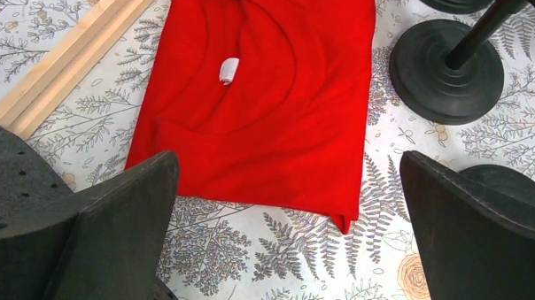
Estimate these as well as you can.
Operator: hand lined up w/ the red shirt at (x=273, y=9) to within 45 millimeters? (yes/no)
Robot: No
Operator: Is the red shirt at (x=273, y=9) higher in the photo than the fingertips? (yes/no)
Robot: Yes.
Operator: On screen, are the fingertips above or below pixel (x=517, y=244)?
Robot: The fingertips appear above pixel (x=517, y=244) in the picture.
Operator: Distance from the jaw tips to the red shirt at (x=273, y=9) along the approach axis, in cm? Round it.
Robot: I'd say 22 centimeters.
